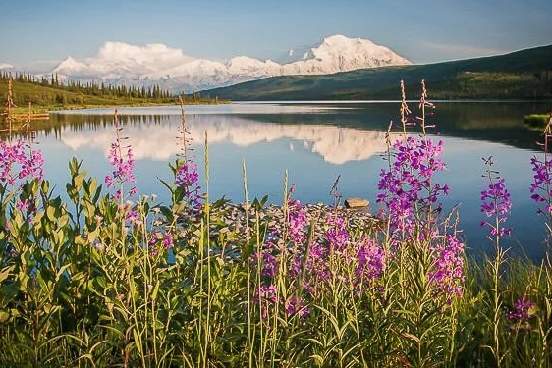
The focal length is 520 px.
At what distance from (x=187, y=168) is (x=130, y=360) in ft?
6.58

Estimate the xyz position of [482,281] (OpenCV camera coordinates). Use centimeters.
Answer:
(381, 179, 963)

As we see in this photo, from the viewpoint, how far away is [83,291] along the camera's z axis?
5.18m

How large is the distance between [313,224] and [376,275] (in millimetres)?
2652

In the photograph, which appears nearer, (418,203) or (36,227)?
(418,203)

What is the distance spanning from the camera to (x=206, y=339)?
350 centimetres

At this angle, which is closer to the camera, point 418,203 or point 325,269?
point 418,203

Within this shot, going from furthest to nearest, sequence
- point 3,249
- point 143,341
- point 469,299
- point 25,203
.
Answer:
1. point 469,299
2. point 25,203
3. point 3,249
4. point 143,341

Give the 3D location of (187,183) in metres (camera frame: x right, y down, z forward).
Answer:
(-0.94, -0.01, 5.46)

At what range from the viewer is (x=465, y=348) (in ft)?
16.4

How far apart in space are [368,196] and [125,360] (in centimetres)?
2042

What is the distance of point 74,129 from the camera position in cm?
7068

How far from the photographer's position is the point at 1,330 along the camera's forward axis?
4.94 metres

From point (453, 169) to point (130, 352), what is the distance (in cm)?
3097

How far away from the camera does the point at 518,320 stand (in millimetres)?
4873

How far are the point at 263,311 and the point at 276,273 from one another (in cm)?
63

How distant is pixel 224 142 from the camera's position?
52267 mm

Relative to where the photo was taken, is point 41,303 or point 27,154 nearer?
point 41,303

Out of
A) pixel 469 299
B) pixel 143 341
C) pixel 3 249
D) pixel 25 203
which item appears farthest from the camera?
pixel 469 299

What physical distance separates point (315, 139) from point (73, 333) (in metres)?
49.0

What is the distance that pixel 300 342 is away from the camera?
14.6 ft

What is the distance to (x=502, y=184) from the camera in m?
4.15

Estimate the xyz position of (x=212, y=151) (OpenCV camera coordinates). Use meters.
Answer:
(-5.26, -2.69, 43.00)
